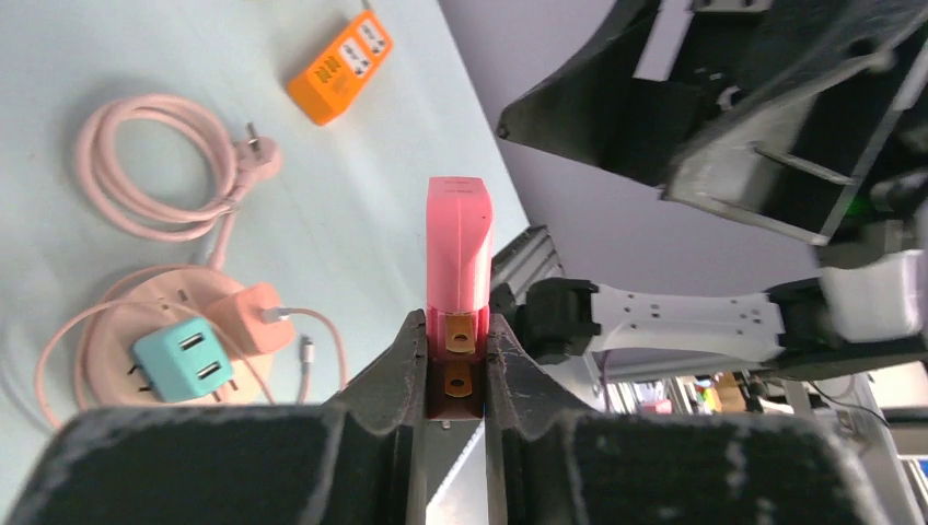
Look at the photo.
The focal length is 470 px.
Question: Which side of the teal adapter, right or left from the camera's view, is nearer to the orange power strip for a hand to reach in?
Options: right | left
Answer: right

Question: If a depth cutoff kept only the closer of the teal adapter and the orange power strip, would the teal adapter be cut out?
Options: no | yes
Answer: no

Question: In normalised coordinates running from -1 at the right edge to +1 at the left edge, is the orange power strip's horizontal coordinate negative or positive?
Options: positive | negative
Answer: positive

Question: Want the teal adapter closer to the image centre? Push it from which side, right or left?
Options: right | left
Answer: left

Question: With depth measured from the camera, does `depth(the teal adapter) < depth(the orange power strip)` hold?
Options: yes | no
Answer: yes

